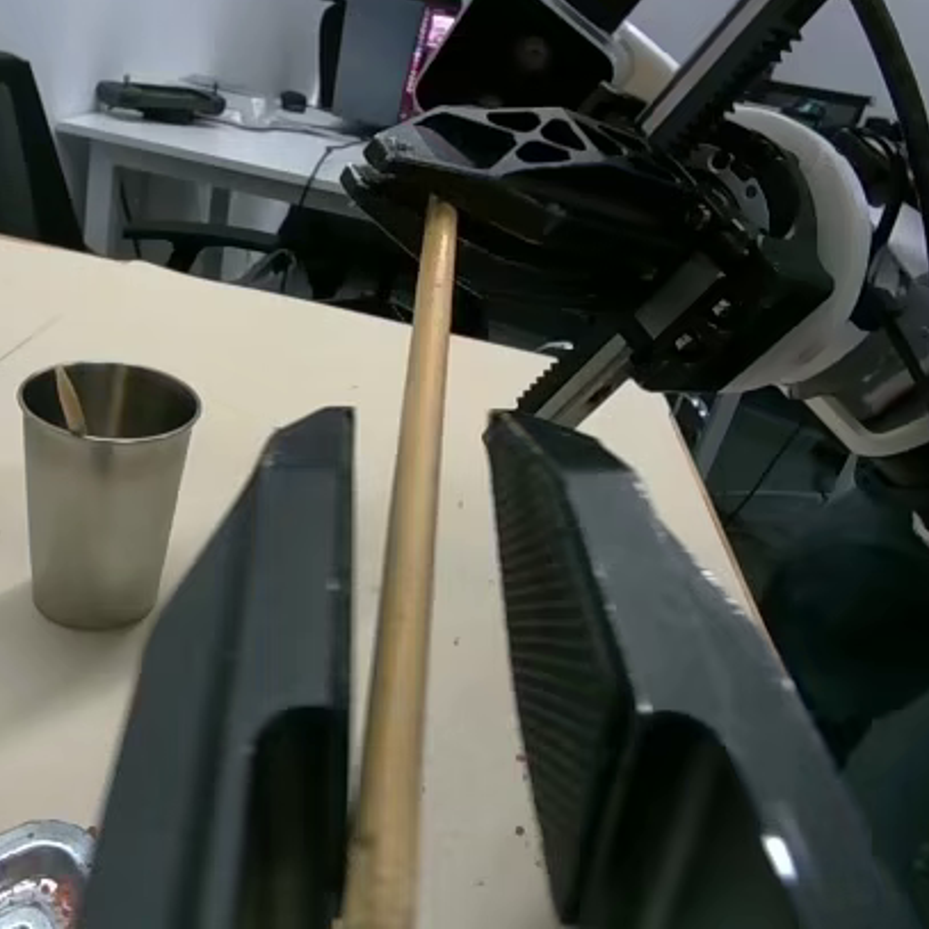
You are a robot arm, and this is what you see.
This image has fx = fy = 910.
gripper aperture needed for the metal cup in cm? -> roughly 5.2 cm
What's the depth of the metal cup in this frame in cm? -> roughly 31.2 cm
Determine the length of the metal cup. Report lengths in cm. -> roughly 10.1 cm
